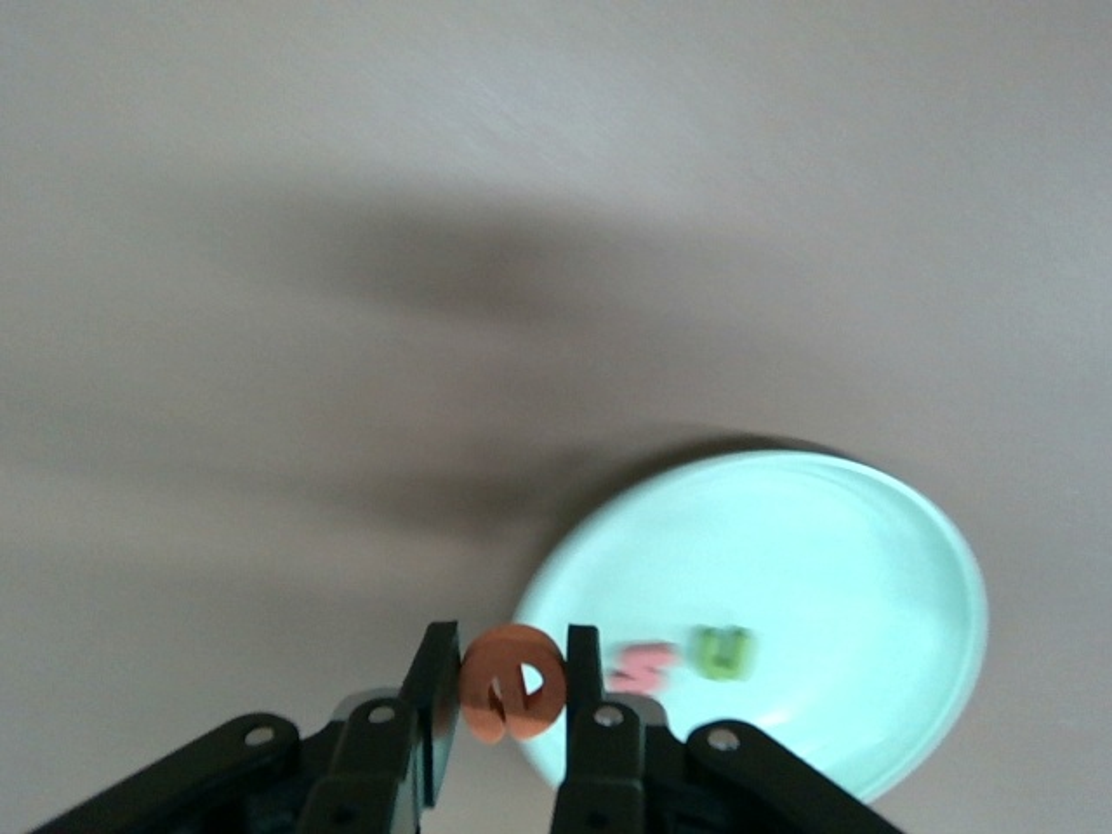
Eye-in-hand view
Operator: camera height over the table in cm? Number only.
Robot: 25.1
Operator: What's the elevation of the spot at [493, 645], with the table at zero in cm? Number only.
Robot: 12.8
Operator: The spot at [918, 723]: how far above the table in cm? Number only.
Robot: 2.0
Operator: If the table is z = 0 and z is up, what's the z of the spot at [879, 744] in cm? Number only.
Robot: 1.7
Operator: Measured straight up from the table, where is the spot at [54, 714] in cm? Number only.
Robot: 0.0
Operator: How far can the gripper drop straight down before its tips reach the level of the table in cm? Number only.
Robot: 11.4
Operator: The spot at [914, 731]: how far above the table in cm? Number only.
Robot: 2.1
